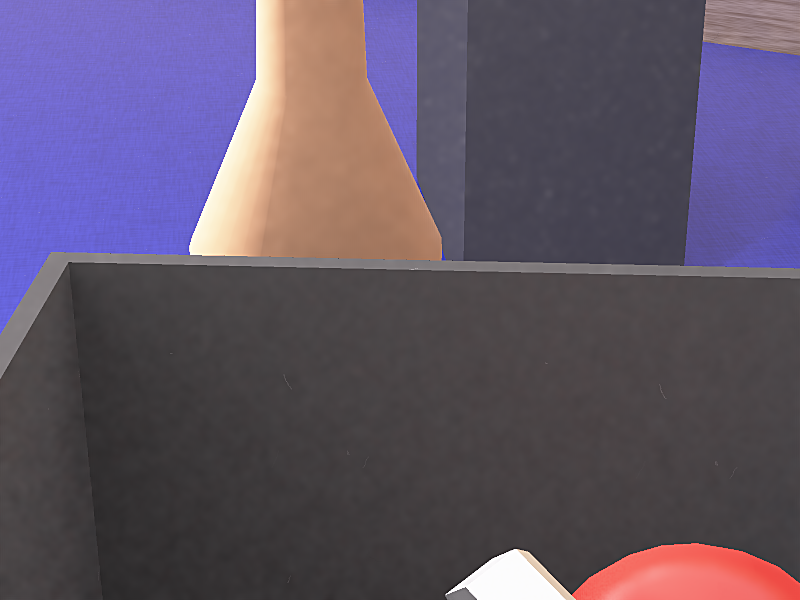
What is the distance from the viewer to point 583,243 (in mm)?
2299

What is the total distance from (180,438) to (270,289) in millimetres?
49

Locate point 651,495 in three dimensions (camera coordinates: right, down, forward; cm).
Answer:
(6.4, 5.0, 41.0)

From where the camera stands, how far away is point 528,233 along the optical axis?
2282 millimetres

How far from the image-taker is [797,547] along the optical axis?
1.359ft

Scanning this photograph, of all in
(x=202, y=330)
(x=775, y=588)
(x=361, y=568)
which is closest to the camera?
(x=775, y=588)

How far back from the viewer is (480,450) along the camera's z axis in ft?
1.335

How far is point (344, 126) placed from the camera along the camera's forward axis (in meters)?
0.451

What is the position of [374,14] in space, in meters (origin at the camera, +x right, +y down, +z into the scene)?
(-0.059, -0.659, 3.710)

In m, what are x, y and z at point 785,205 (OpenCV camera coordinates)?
(0.641, -0.157, 2.675)

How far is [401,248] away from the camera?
1.513 feet

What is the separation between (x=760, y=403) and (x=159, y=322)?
0.491 feet

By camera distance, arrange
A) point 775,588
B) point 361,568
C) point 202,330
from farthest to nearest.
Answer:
1. point 361,568
2. point 202,330
3. point 775,588

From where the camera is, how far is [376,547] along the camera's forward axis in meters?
0.422

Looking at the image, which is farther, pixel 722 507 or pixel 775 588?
pixel 722 507

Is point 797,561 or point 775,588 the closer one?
point 775,588

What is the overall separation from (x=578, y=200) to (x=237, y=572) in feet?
6.157

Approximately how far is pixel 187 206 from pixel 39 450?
7.648 feet

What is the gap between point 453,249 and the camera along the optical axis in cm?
238.3

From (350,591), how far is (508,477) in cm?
5.5

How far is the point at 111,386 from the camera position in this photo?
40.5cm

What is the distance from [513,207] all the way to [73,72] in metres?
1.395

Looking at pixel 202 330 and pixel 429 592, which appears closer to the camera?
pixel 202 330
